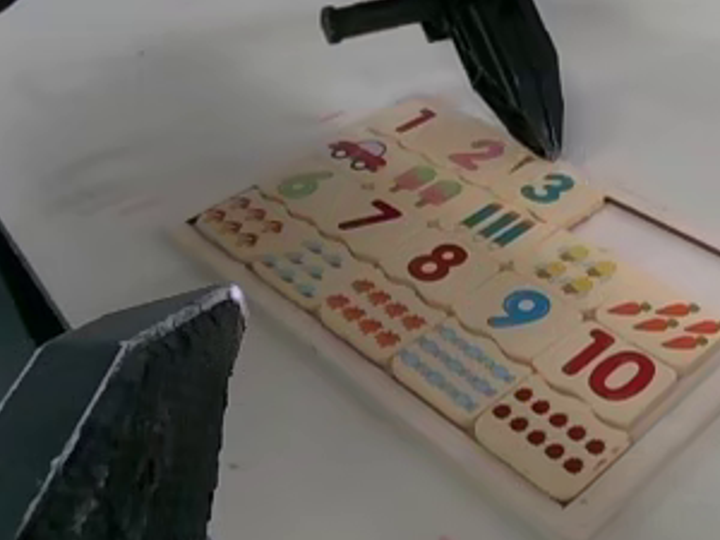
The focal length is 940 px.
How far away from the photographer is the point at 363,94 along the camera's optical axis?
41.6cm

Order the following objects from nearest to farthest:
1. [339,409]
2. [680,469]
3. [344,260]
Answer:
[680,469] < [339,409] < [344,260]

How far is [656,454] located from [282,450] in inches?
4.03

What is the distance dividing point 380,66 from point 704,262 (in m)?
0.198

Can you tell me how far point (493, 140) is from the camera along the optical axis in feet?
1.198

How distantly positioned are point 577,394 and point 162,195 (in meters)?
0.190

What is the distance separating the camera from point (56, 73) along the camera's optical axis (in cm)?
46.9

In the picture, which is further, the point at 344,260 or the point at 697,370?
the point at 344,260

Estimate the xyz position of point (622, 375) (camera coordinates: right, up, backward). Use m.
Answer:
(0.075, -0.031, -0.261)

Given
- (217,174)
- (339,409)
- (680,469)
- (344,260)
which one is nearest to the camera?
(680,469)

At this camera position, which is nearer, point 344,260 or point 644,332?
point 644,332

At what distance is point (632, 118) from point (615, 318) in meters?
0.125

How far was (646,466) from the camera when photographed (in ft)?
0.781

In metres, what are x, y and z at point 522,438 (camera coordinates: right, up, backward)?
(0.044, -0.046, -0.249)

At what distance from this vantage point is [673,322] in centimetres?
27.4

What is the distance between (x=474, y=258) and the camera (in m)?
0.311

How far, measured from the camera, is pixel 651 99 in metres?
0.382

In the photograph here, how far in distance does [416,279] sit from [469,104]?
12.2 centimetres

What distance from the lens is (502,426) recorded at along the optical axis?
0.253m

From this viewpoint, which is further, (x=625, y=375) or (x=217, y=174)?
(x=217, y=174)

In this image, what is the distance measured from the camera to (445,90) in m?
0.410

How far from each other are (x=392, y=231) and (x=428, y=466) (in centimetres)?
10.3

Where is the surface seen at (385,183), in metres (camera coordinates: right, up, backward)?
(0.010, 0.033, -0.352)
